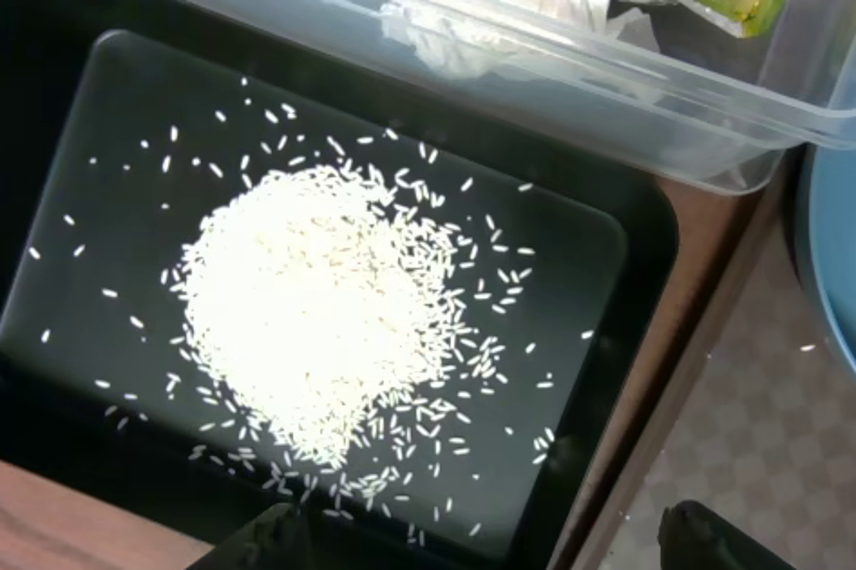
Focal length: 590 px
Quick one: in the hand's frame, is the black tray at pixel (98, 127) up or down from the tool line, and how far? 3.8 cm up.
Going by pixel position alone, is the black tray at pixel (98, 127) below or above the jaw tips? Above.
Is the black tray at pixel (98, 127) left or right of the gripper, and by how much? 16.7 cm to the left.
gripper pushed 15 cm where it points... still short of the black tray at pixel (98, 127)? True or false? True.
